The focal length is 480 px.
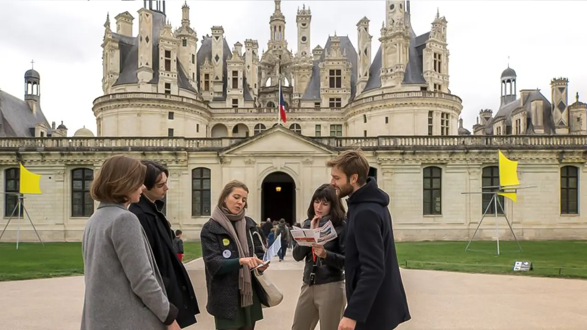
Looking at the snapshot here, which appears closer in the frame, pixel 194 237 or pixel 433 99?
pixel 194 237

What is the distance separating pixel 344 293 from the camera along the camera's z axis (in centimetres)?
533

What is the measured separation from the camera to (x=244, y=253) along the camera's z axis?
4.80 m

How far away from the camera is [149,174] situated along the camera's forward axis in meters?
4.54

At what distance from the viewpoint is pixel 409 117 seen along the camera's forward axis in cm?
3500

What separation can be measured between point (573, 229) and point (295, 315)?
92.3ft

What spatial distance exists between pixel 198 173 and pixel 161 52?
1385cm

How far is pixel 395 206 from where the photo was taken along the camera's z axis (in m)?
28.2

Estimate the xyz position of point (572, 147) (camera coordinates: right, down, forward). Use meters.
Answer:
(16.35, -1.03, 27.89)

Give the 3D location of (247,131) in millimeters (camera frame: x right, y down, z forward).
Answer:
(-4011, -2963, 41844)

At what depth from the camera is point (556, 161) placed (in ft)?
92.1

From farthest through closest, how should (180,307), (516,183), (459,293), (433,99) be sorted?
(433,99) → (516,183) → (459,293) → (180,307)

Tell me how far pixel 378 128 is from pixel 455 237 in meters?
10.9

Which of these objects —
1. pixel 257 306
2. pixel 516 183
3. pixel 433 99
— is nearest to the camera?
pixel 257 306

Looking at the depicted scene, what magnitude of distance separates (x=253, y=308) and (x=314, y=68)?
43.1 meters

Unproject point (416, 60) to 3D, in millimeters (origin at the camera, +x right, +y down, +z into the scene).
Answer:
(9784, -8358, 37969)

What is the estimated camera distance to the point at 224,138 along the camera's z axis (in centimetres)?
2880

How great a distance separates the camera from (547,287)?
11.5 meters

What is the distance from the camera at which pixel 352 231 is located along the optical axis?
3.93 meters

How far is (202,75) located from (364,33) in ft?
50.6

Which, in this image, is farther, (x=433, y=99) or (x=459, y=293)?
(x=433, y=99)

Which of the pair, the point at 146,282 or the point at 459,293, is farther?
the point at 459,293

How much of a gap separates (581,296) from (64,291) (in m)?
11.8
